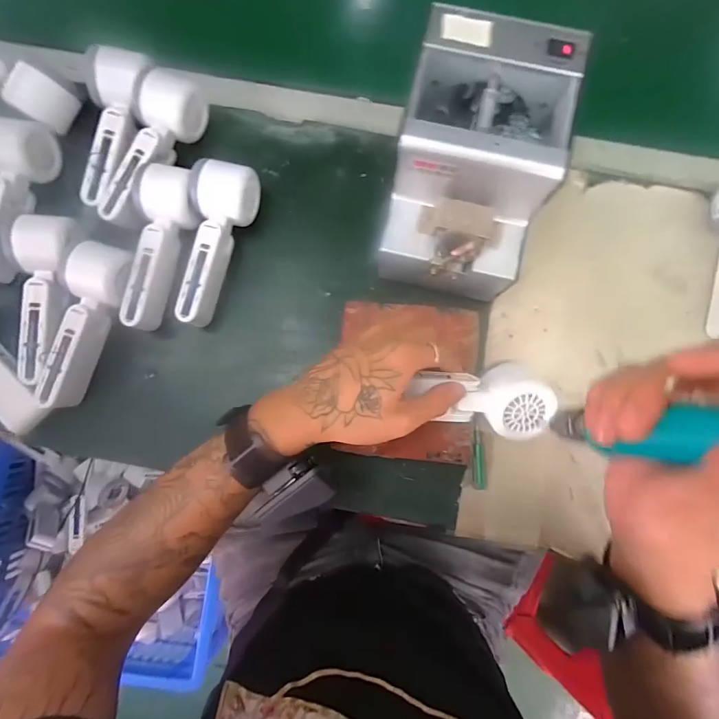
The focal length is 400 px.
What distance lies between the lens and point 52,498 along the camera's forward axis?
2.487 ft

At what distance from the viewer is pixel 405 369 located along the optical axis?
0.962 ft

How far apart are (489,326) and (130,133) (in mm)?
421

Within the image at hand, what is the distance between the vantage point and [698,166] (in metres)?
0.429

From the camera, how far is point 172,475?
30.2 cm

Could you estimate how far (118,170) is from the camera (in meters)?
0.401

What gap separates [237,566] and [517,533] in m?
0.356

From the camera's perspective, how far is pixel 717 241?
1.366ft

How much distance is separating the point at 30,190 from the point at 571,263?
57.7 centimetres

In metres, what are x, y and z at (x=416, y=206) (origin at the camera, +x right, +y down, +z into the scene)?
(0.050, -0.134, 0.351)

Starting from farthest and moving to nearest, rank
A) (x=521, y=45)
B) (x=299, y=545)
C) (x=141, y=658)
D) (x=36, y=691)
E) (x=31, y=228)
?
1. (x=141, y=658)
2. (x=299, y=545)
3. (x=31, y=228)
4. (x=521, y=45)
5. (x=36, y=691)

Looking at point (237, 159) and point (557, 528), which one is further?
point (237, 159)

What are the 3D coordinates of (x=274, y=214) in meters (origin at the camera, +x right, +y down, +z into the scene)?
(-0.093, -0.158, 0.436)

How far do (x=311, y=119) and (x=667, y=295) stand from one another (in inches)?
16.91

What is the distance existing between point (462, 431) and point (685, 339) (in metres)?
0.262

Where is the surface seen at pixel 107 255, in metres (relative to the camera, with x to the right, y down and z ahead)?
(-0.262, -0.108, 0.416)

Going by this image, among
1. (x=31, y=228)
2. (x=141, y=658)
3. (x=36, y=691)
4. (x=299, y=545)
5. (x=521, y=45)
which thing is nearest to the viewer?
(x=36, y=691)

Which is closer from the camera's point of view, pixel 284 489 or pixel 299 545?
pixel 284 489

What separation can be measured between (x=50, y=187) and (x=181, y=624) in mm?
762

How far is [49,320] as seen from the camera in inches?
15.09

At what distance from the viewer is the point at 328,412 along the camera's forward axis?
289 millimetres

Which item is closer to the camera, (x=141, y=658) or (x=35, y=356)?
(x=35, y=356)

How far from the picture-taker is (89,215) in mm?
439
